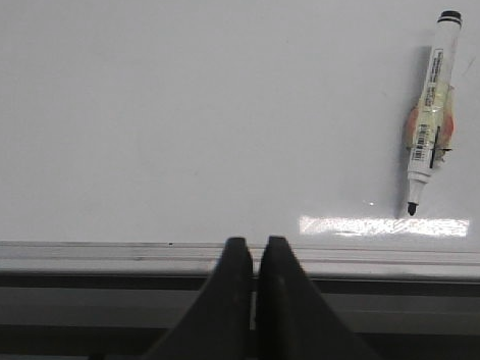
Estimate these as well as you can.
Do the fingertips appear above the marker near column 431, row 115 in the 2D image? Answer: No.
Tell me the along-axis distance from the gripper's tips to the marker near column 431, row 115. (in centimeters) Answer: Roughly 20.1 cm.
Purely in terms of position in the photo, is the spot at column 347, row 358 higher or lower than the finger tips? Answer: Lower.
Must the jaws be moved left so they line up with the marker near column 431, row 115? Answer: No.
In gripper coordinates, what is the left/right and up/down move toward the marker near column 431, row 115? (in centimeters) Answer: 11.3 cm to the right / 3.1 cm down.
